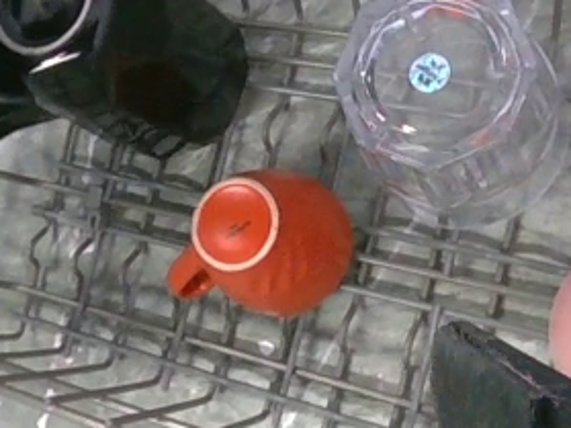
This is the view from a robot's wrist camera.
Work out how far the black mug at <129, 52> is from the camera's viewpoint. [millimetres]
305 millimetres.
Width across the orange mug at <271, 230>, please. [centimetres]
The orange mug at <271, 230>: about 7.0 centimetres.
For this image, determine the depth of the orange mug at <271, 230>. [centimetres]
I'd estimate 31.4 centimetres.
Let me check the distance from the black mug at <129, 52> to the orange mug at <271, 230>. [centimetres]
~8.7 centimetres
